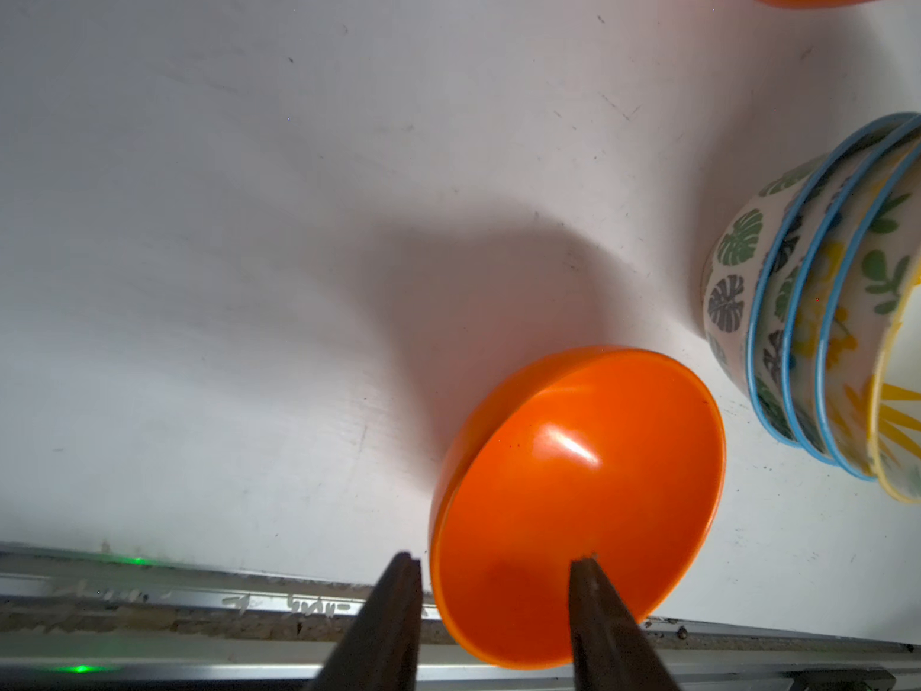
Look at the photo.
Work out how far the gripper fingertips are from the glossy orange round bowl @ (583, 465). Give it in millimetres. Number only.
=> 83
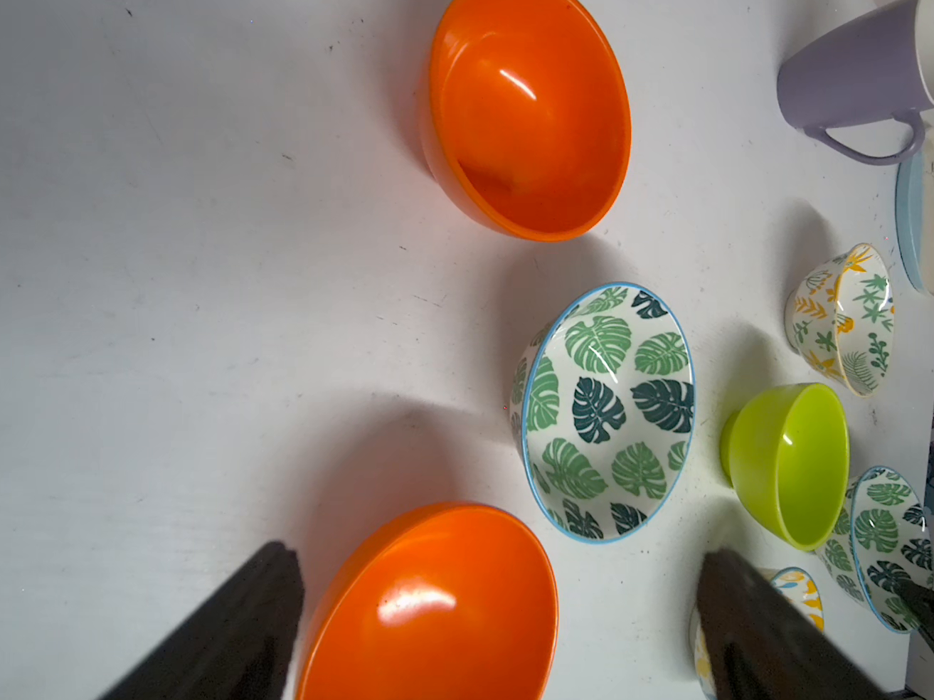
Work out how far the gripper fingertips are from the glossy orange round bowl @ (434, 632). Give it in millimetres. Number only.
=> 166
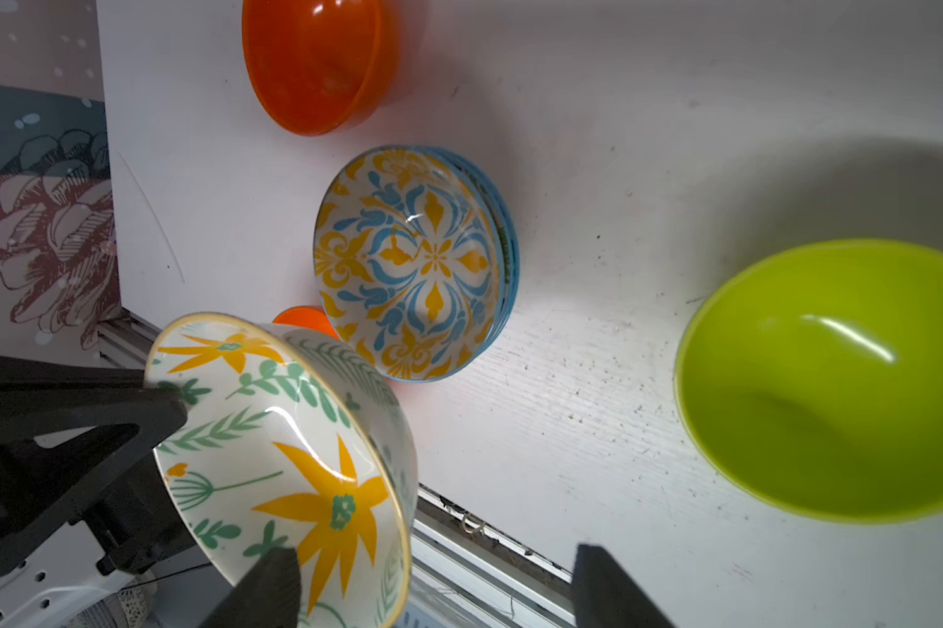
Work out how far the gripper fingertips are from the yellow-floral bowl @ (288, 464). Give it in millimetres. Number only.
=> 114
